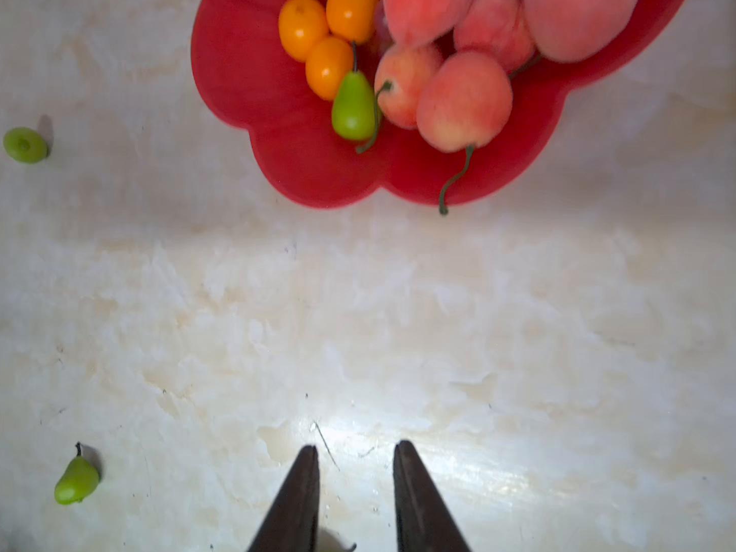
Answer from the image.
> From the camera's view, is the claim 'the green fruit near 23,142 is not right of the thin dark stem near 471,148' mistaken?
No.
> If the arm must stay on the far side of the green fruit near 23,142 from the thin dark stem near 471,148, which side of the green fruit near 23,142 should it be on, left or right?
Left.
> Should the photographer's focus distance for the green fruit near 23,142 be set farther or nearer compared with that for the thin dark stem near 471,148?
Farther.
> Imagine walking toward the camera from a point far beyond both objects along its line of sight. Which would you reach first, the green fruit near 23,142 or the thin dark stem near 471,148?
The green fruit.
